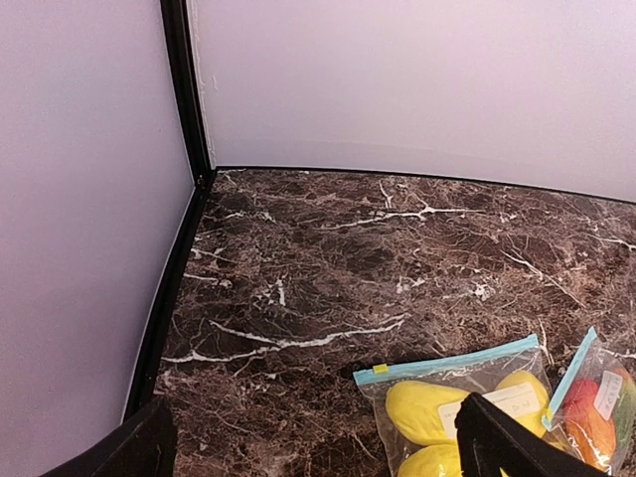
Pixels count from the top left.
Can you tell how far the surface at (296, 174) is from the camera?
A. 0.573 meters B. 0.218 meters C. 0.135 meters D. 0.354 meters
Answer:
A
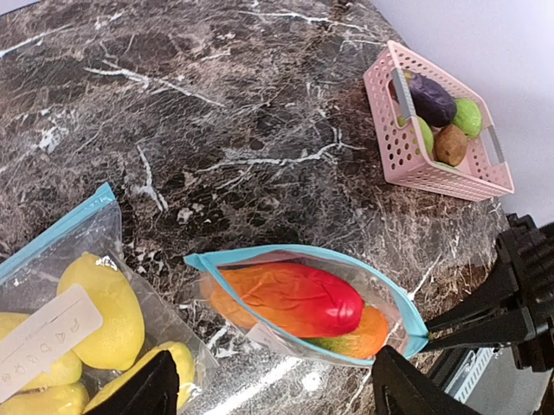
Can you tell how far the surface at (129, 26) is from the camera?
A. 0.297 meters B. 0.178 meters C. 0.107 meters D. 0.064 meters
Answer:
A
